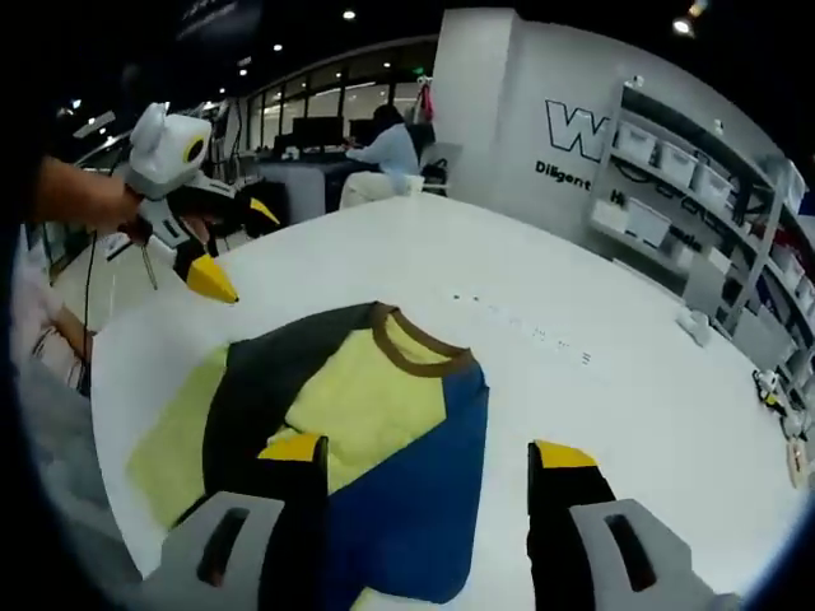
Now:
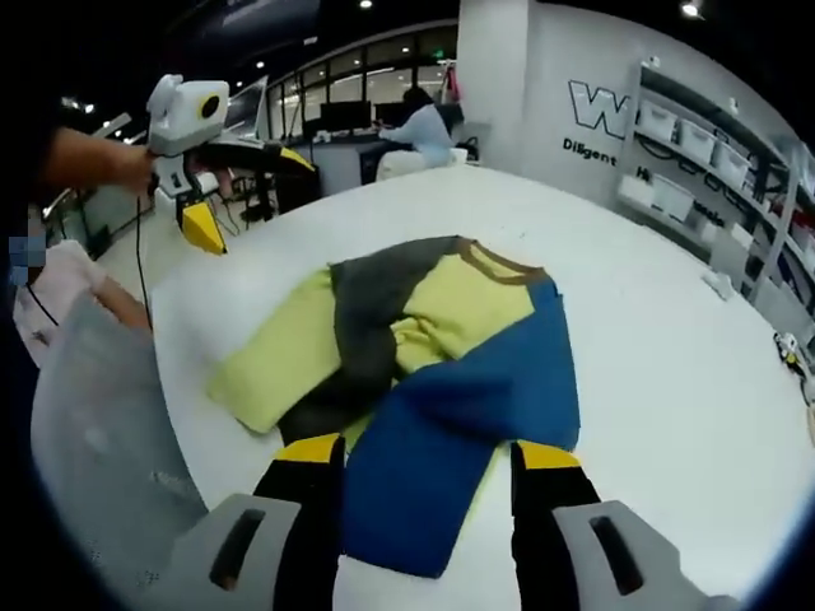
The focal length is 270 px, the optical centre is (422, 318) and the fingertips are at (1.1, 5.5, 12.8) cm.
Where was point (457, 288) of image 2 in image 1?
[356, 384]
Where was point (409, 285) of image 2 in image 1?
[298, 381]
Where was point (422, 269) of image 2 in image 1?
[321, 354]
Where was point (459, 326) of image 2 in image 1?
[344, 444]
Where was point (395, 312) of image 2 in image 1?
[276, 419]
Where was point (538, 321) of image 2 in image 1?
[448, 432]
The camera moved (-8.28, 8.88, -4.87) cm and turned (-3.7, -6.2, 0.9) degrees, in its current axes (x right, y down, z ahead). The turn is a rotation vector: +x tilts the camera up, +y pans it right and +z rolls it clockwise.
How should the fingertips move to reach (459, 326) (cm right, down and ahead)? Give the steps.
Same point in image 1: (344, 444)
Lens distortion: too large to triangulate
Estimated depth ≈ 26.8 cm
Right of the camera = (x - centre x) * depth / focal length = (459 - 422) * 26.8 / 270 = 3.7 cm
Down from the camera = (y - centre y) * depth / focal length = (326 - 318) * 26.8 / 270 = 0.8 cm
From the fingertips = (right, down, depth) - fingertips = (3.7, 0.8, 26.8) - (1.1, 5.5, 12.8) = (2.6, -4.7, 14.0) cm
Between the fingers? no
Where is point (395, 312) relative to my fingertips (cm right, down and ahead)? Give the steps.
Same point in image 1: (276, 419)
Lens distortion: too large to triangulate
Estimated depth ≈ 28.3 cm
Right of the camera = (x - centre x) * depth / focal length = (395 - 422) * 28.3 / 270 = -2.8 cm
Down from the camera = (y - centre y) * depth / focal length = (312 - 318) * 28.3 / 270 = -0.6 cm
From the fingertips = (right, down, depth) - fingertips = (-2.8, -0.6, 28.3) - (1.1, 5.5, 12.8) = (-3.9, -6.1, 15.5) cm
Between the fingers? no
